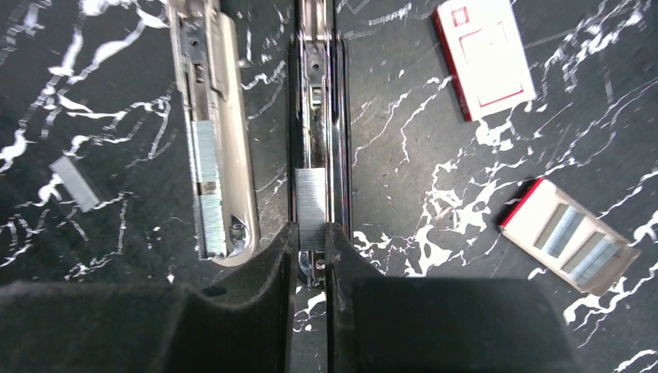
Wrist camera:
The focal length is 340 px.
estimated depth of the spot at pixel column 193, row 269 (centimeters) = 22.3
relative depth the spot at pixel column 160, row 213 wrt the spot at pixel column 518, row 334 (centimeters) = 18.9
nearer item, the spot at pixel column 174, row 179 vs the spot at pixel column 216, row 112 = spot at pixel column 216, row 112
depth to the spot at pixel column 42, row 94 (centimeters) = 21.2
